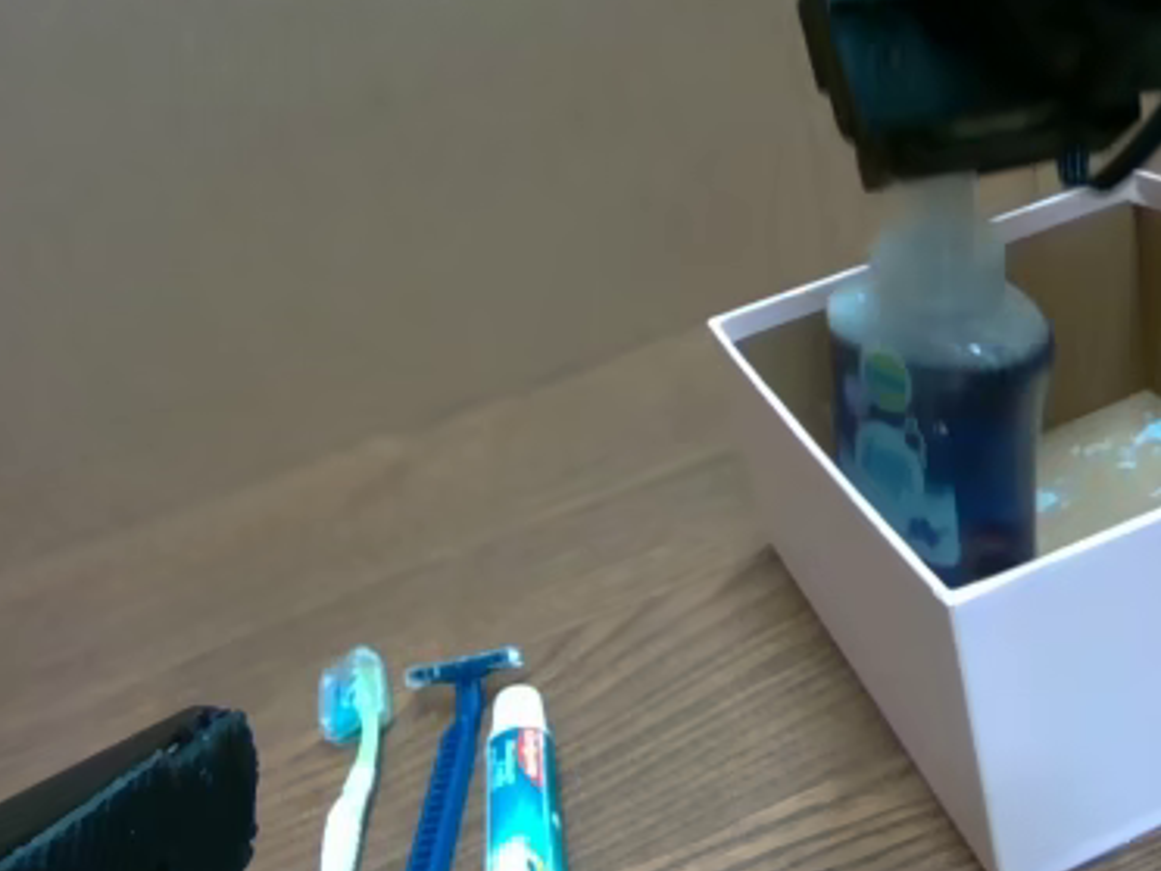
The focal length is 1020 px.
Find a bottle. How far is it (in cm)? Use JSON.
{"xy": [940, 338], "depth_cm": 29.1}
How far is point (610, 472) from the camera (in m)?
0.503
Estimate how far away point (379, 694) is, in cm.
38.6
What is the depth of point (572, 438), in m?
0.544
